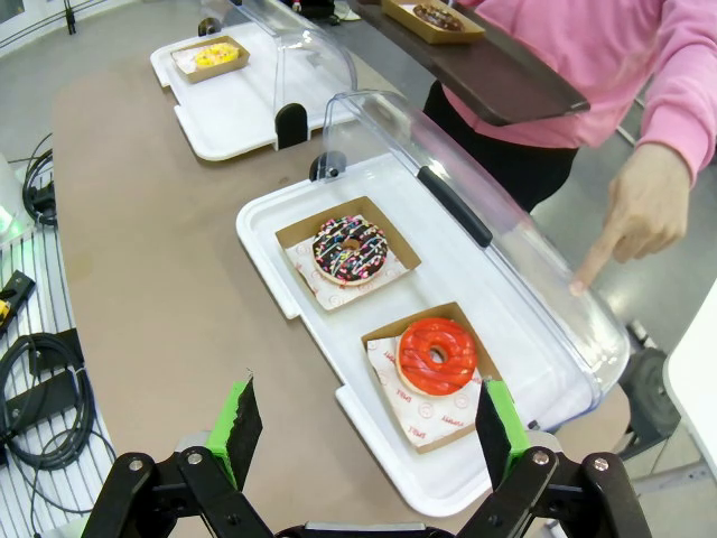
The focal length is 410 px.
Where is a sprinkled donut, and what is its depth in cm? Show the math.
Location: (350, 246)
Opposite edges: (313, 251), (387, 251)
Size in the image = 387 - 313 = 74 px
Real size: about 9.1 cm
Depth = focal length * real size / size in the image = 410 * 9.1 / 74 = 50.4 cm
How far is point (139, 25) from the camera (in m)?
2.37
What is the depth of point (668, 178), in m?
0.28
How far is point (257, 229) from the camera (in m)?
0.52
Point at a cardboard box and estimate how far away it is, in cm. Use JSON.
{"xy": [362, 206], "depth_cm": 55.0}
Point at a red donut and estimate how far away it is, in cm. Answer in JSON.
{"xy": [441, 372], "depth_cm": 42.4}
